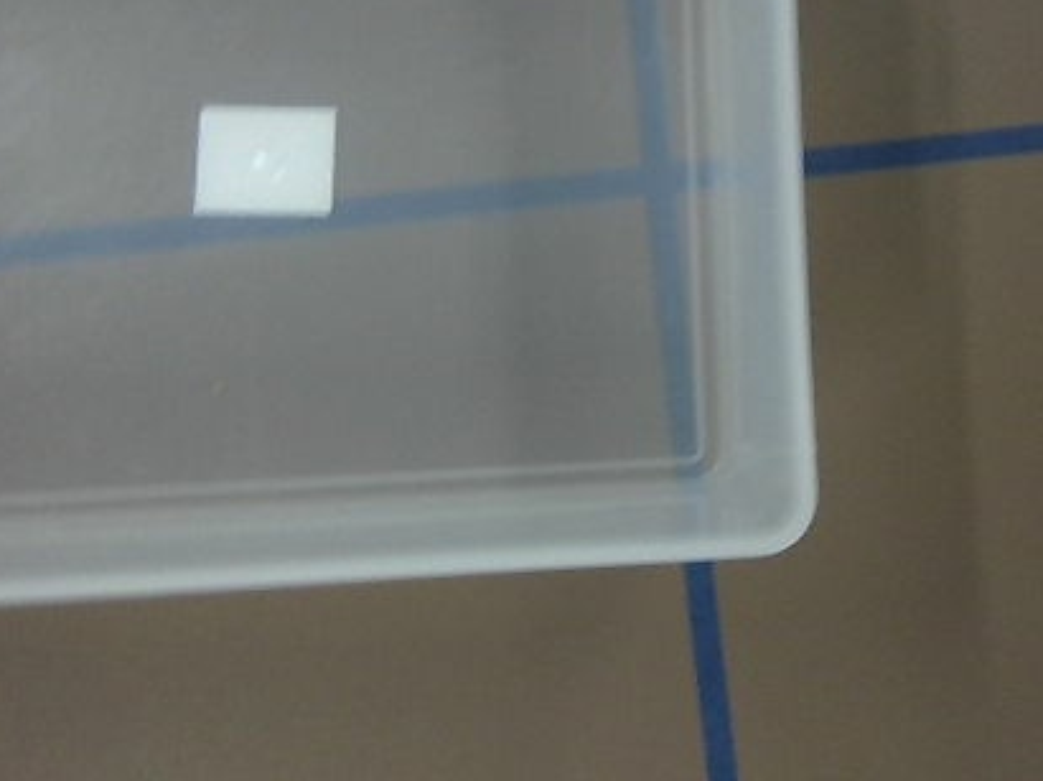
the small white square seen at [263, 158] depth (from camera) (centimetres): 40.2
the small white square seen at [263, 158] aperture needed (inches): 1.8
